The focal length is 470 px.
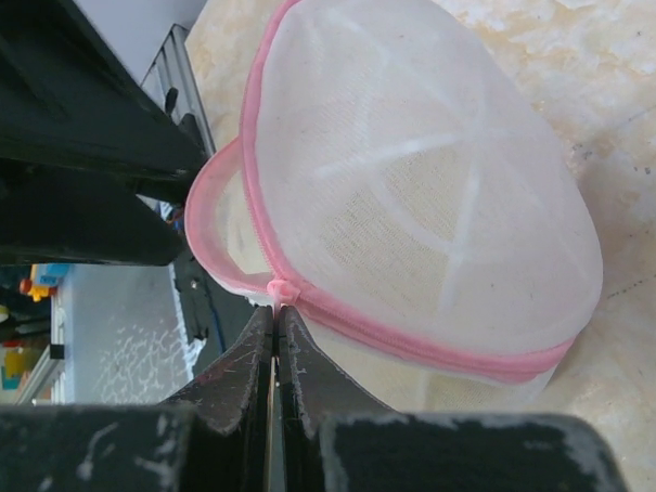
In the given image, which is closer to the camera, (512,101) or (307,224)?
(307,224)

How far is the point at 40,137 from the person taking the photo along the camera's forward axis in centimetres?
11.1

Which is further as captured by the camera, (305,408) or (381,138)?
(381,138)

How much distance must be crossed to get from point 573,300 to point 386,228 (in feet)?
0.29

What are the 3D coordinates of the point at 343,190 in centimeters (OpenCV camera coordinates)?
(0.5, -1.9, 16.2)

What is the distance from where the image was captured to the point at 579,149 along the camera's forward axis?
25.1 cm

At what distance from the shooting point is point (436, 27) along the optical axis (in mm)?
183

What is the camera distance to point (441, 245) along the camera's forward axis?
0.17 meters

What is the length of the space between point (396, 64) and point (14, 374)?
405.8 cm

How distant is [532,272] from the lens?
0.18m

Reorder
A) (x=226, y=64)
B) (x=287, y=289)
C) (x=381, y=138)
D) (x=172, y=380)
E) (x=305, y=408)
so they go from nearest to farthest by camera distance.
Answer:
(x=305, y=408) < (x=287, y=289) < (x=381, y=138) < (x=172, y=380) < (x=226, y=64)

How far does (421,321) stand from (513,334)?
0.04 m

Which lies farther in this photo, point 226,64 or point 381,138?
point 226,64

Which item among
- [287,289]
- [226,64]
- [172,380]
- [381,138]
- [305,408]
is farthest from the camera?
[226,64]

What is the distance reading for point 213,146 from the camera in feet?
1.78

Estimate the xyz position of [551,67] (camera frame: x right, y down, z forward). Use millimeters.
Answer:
(123, -99, 270)

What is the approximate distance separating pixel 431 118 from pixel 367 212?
0.04 metres

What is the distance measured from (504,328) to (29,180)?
0.18 metres

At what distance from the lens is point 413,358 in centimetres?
16.1

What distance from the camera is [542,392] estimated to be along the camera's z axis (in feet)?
0.79

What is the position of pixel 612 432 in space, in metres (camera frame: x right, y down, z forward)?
(0.126, 0.084, 0.217)

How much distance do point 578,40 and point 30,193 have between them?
0.908ft

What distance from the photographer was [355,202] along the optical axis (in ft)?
0.53
